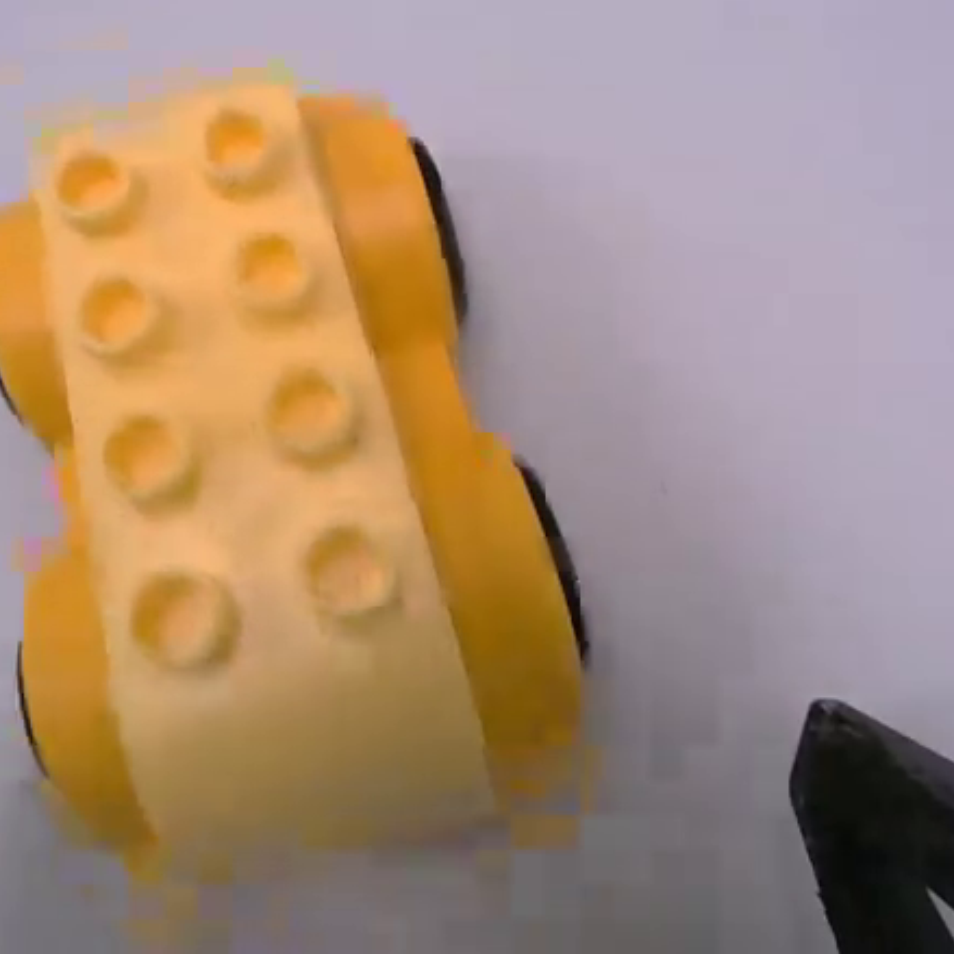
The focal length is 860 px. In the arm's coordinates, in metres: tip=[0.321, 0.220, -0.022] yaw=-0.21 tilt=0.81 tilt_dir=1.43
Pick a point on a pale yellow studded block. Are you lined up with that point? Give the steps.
Pale yellow studded block: pixel (222, 435)
Spot straight below the gripper: (380, 755)
Offset right in the image: about -0.013 m
Offset up in the image: about 0.029 m
Image right, in the arm's axes = (cos(yaw), sin(yaw)) = (cos(-0.21), sin(-0.21)) = (0.978, -0.208)
Image up, in the arm's axes = (-sin(yaw), cos(yaw)) = (0.208, 0.978)
Move = offset right * image right + offset up * image up = -0.013 * (0.978, -0.208) + 0.029 * (0.208, 0.978) = (-0.007, 0.031) m
Target = tip + move = (0.321, 0.220) + (-0.007, 0.031) = (0.314, 0.251) m
Distance to move = sqrt((-0.007)^2 + 0.031^2) = 0.032 m
Lined up (within 0.02 m)? 0.032 >= 0.02, so no
